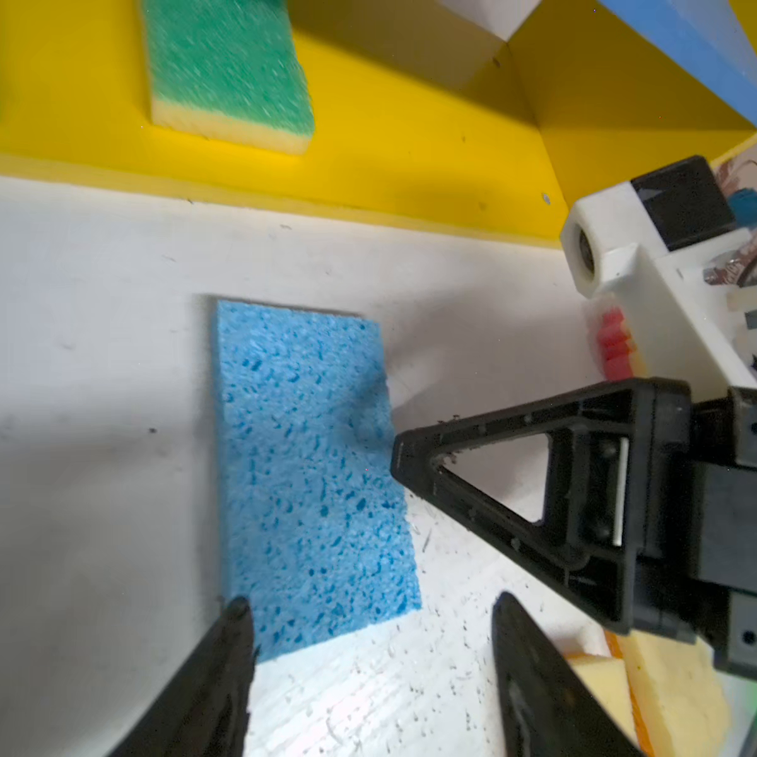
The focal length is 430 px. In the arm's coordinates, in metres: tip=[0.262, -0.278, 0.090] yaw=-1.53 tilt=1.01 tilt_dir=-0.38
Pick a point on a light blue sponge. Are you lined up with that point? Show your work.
Light blue sponge: pixel (313, 457)
Going straight down, the gripper lands at: (267, 596)
Offset right in the picture ≈ 0.014 m
Offset up in the picture ≈ 0.046 m
Picture right, in the arm's axes = (cos(yaw), sin(yaw)) = (cos(-1.53), sin(-1.53)) = (0.041, -0.999)
Picture up, in the arm's axes = (-sin(yaw), cos(yaw)) = (0.999, 0.041)
Move = offset right * picture right + offset up * picture up = 0.014 * (0.041, -0.999) + 0.046 * (0.999, 0.041) = (0.047, -0.012) m
New position = tip + move = (0.262, -0.278) + (0.047, -0.012) = (0.309, -0.290) m
Length of the move = sqrt(0.047^2 + (-0.012)^2) = 0.049 m
Lined up (within 0.02 m)? 0.049 >= 0.02, so no
